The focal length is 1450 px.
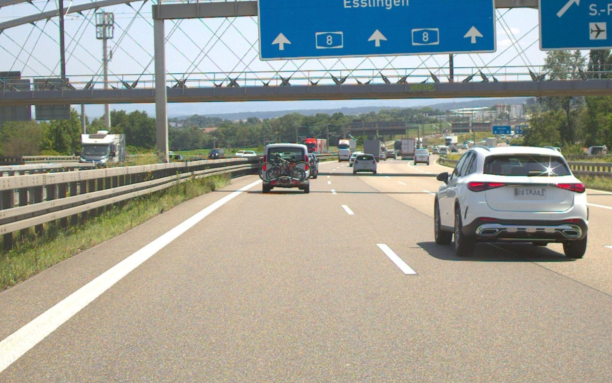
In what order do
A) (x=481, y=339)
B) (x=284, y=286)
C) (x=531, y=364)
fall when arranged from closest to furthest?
(x=531, y=364) → (x=481, y=339) → (x=284, y=286)

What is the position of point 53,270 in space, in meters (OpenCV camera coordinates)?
(-3.20, 0.99, 18.41)

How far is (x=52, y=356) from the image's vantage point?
11087 mm

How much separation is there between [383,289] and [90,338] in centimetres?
529

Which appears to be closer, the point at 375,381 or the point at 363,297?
the point at 375,381

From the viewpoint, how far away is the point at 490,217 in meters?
19.5

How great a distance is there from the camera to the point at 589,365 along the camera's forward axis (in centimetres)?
1095

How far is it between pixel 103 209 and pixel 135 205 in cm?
864

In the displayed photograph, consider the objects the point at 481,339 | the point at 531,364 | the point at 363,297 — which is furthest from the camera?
the point at 363,297

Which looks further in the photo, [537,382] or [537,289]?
[537,289]

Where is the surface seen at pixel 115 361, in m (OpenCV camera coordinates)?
(-1.42, 1.26, 10.85)

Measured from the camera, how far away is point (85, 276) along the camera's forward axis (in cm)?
1797

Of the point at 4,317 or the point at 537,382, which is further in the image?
the point at 4,317

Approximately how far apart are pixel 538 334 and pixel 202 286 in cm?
527

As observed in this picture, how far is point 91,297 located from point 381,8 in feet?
139

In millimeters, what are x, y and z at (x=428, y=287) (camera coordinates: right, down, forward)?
(1419, 1110, 16890)

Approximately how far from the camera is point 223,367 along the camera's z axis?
1052cm

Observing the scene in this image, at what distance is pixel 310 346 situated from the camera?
1171cm

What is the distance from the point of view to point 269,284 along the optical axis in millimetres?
17101

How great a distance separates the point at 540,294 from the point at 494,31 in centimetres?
4111

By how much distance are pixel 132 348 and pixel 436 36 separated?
46.2 m

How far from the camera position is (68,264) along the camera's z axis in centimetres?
1957

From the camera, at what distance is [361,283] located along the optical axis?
56.9 feet
